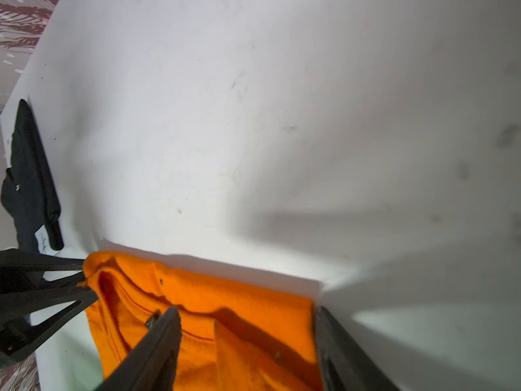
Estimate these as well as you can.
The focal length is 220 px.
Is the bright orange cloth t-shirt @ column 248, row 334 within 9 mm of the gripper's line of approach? no
